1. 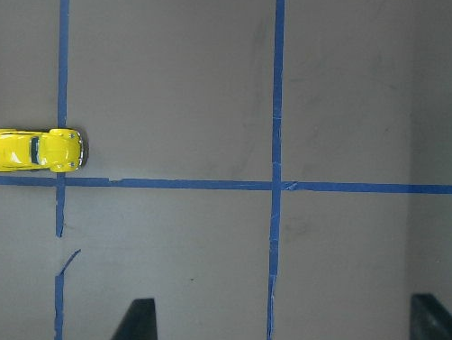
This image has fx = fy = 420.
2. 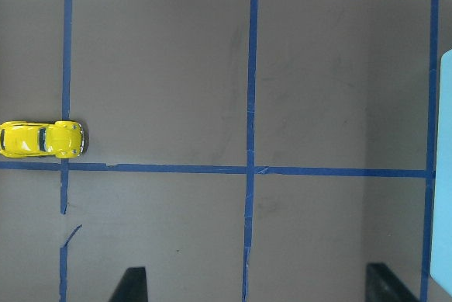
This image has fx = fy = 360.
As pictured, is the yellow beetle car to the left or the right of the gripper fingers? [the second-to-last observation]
left
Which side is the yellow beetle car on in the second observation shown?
left
